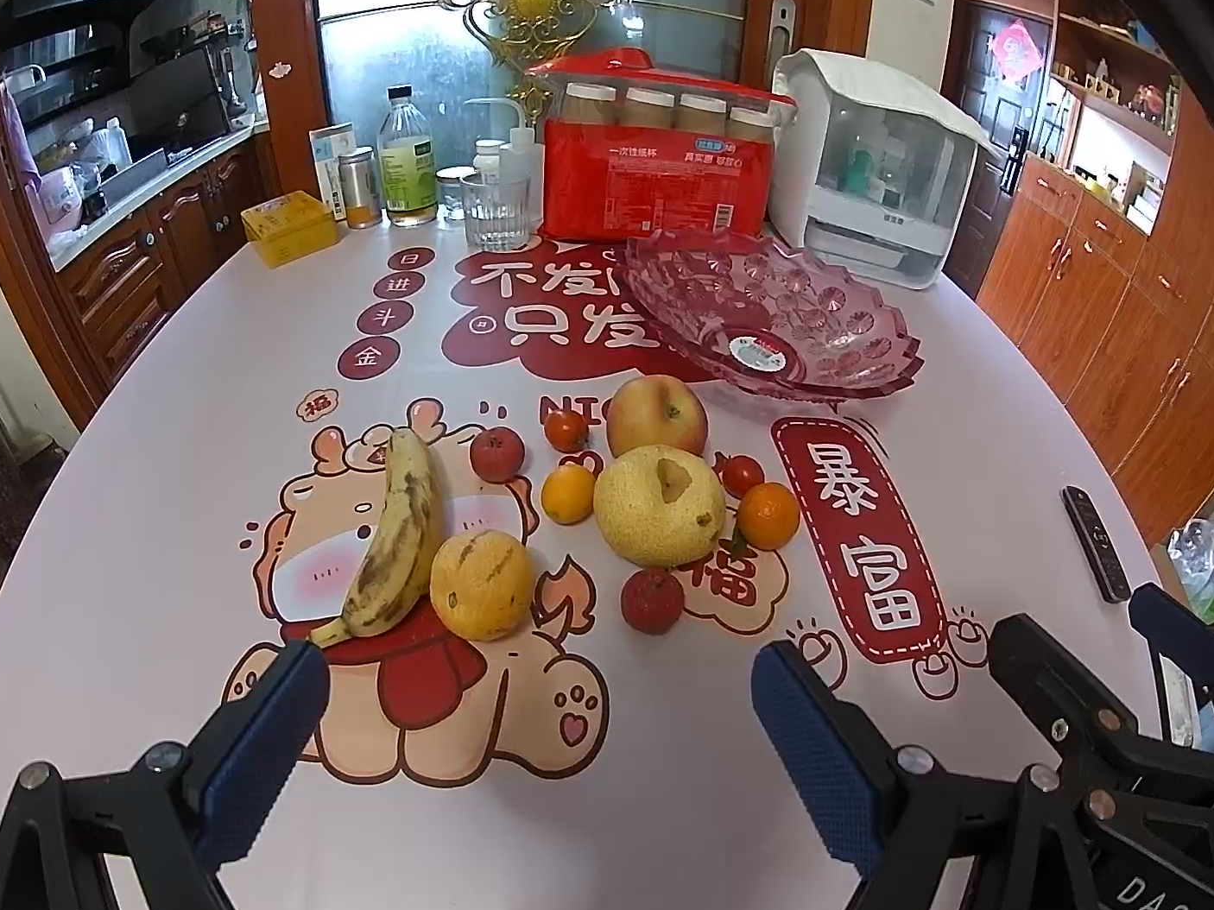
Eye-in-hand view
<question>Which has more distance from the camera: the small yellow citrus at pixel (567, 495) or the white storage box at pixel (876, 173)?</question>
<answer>the white storage box</answer>
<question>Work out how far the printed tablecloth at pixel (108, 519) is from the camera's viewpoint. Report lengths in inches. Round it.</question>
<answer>13 in</answer>
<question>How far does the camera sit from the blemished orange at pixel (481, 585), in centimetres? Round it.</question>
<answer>24 cm</answer>
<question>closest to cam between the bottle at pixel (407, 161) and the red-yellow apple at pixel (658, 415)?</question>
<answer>the red-yellow apple</answer>
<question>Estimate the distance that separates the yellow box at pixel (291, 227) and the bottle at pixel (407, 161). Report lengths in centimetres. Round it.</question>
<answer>17 cm</answer>
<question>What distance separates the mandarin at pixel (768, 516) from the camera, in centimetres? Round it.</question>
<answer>29 cm</answer>
